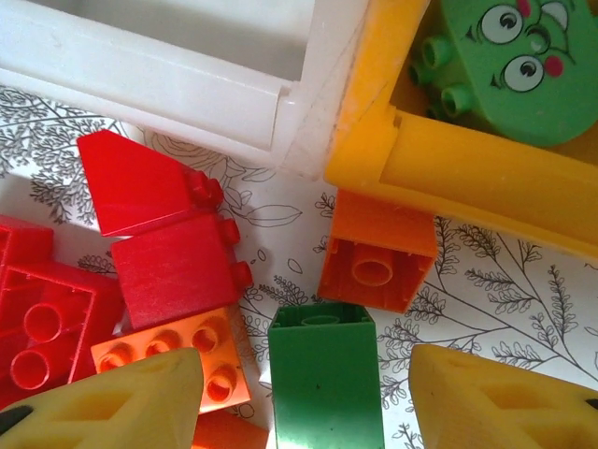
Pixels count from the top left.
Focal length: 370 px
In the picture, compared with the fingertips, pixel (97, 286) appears higher.
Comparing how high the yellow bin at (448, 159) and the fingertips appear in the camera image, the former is higher.
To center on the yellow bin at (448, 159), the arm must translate right.
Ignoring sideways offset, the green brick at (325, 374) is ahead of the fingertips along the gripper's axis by 0.7 centimetres.
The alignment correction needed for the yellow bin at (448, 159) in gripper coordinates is 3.7 centimetres to the right and 4.7 centimetres up.
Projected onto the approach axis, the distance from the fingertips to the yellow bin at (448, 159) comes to 2.1 centimetres.
